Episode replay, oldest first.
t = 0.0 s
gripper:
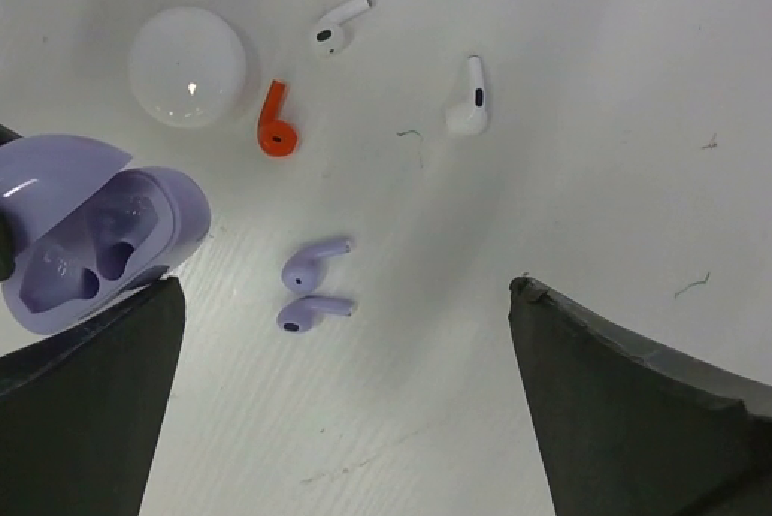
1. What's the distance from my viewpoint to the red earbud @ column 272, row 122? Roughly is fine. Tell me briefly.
Somewhere near 246 millimetres.
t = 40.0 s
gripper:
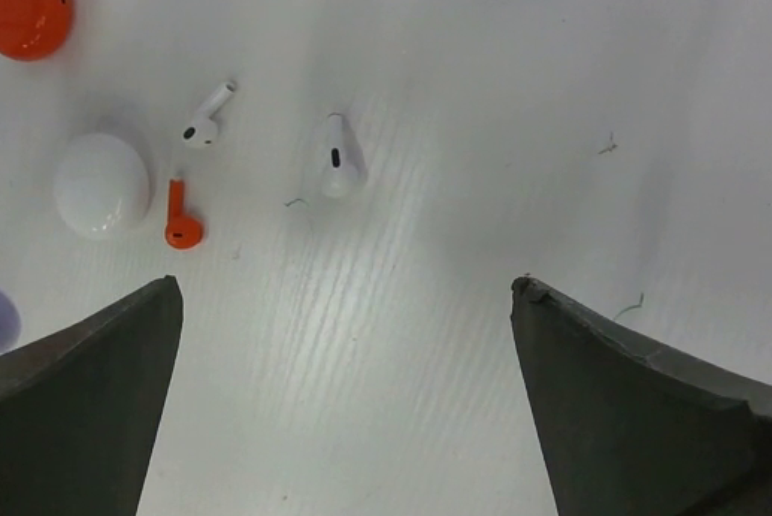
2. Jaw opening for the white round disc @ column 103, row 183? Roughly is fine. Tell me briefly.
The white round disc @ column 103, row 183: about 45 millimetres.
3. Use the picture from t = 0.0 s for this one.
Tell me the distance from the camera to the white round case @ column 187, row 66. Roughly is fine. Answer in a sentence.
I'd say 234 millimetres.
